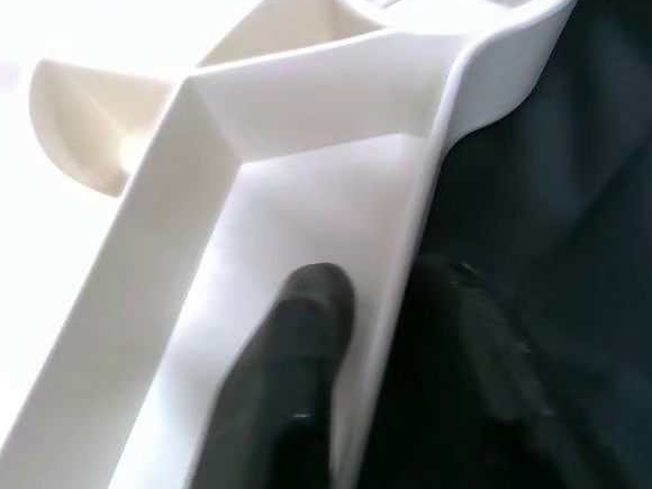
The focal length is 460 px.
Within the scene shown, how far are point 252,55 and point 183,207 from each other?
49mm

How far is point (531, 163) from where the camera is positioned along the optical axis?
0.377ft

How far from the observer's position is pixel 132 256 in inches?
4.03

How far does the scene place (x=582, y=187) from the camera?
0.110 m

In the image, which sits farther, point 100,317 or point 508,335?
point 100,317

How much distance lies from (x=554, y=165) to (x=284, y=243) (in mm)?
73

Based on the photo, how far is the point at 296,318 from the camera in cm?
6.9

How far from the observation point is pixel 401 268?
7.3cm

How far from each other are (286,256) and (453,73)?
0.061 m

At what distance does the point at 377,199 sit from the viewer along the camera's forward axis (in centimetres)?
11.9

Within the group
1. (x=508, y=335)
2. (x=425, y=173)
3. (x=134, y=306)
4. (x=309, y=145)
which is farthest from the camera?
(x=309, y=145)

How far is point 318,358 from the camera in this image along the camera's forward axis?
2.50 inches

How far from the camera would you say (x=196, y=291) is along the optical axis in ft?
0.405

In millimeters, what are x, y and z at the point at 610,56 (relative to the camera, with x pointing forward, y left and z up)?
(127, -83, 55)

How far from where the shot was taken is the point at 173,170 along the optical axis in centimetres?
11.3

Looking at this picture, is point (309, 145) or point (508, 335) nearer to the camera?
point (508, 335)

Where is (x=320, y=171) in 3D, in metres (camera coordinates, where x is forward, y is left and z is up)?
(0.129, 0.001, 0.021)

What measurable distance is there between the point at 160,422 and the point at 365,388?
0.066m

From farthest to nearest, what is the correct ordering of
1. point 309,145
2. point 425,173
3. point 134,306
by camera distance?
1. point 309,145
2. point 134,306
3. point 425,173

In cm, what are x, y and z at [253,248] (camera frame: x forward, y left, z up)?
(12.3, 2.0, -0.1)
